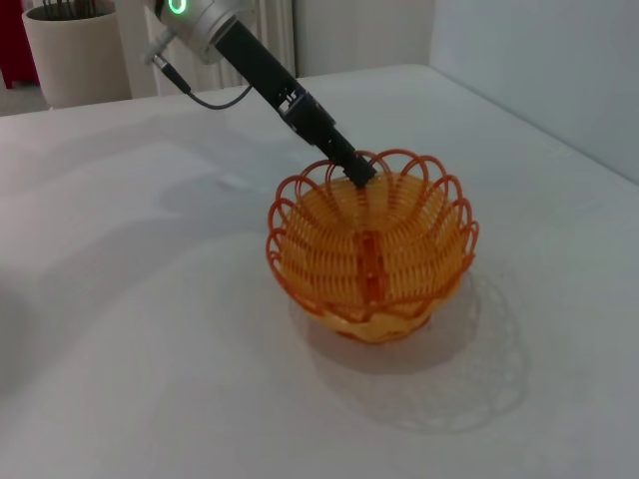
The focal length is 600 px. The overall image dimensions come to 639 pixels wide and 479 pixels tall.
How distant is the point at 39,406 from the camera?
0.322m

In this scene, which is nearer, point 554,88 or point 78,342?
point 78,342

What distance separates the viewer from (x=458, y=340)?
1.176 ft

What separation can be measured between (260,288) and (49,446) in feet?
0.511

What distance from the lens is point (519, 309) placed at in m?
0.382

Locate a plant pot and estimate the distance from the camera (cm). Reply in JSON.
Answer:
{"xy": [75, 50], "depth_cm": 171.9}

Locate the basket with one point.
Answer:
[369,249]

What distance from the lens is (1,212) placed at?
0.500m

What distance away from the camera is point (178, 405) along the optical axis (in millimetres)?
320

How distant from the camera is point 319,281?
0.371 m

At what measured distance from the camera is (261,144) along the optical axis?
1.996ft

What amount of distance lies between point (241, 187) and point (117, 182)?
11.2 cm

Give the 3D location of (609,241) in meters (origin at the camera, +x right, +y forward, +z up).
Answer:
(0.207, 0.446, -0.001)

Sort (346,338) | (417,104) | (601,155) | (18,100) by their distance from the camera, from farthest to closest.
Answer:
(18,100)
(417,104)
(601,155)
(346,338)

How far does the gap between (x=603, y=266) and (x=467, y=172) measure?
0.163 m

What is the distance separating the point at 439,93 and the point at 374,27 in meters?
0.593

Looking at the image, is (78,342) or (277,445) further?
(78,342)

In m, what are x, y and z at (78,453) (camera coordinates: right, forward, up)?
(-0.120, 0.295, -0.103)

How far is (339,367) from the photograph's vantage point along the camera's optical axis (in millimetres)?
341
